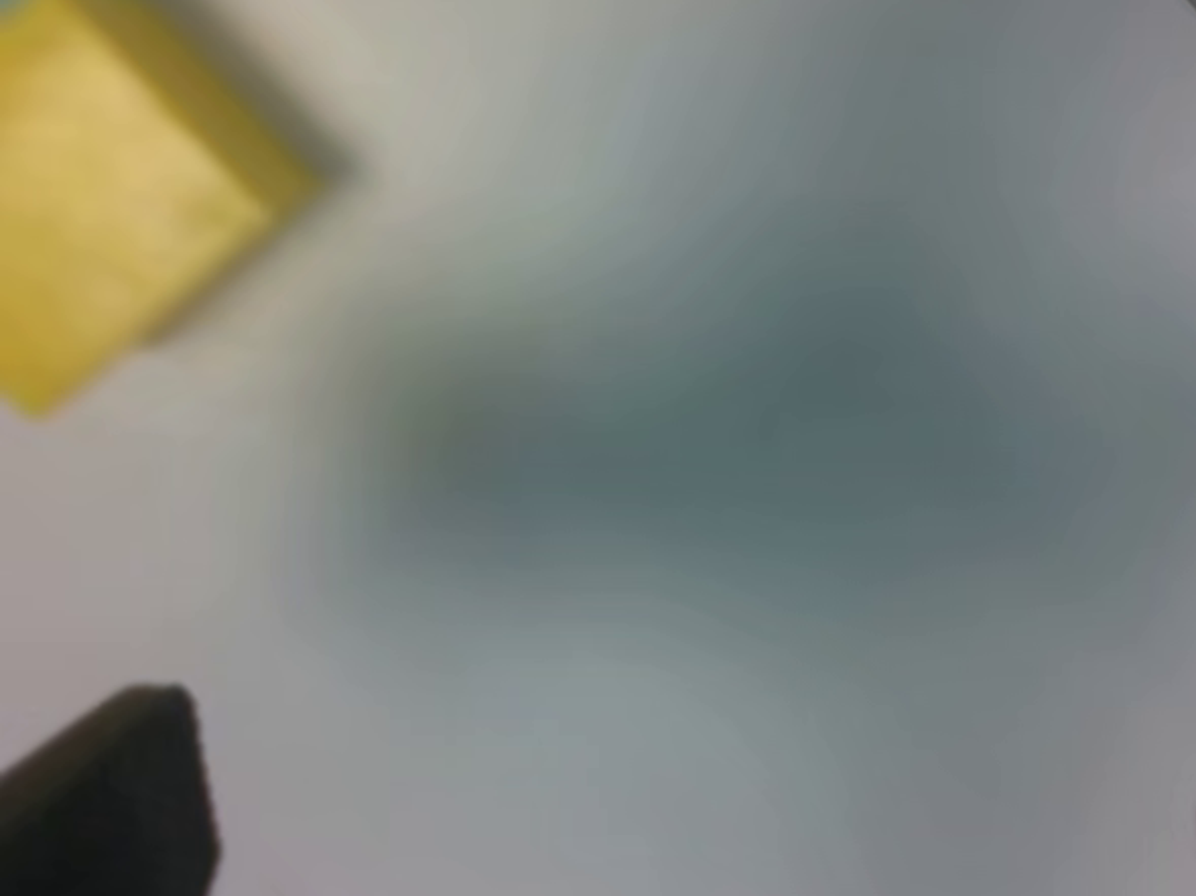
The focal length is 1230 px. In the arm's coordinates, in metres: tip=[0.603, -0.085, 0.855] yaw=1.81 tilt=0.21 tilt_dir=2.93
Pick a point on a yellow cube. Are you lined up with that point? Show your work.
Yellow cube: at (143, 175)
Where the gripper would land: (599, 475)
Offset right in the picture ≈ -0.065 m
Offset up in the picture ≈ 0.050 m
Picture right, in the arm's axes = (cos(yaw), sin(yaw)) = (cos(1.81), sin(1.81)) = (-0.237, 0.972)
Picture up, in the arm's axes = (-sin(yaw), cos(yaw)) = (-0.972, -0.237)
Move = offset right × picture right + offset up × picture up = -0.065 × (-0.237, 0.972) + 0.050 × (-0.972, -0.237) = (-0.033, -0.075) m
Goal = tip + move = (0.603, -0.085) + (-0.033, -0.075) = (0.570, -0.160) m
Distance to move = √((-0.033)² + (-0.075)²) = 0.082 m
Lined up (within 0.02 m)? 0.082 ≥ 0.02, so no
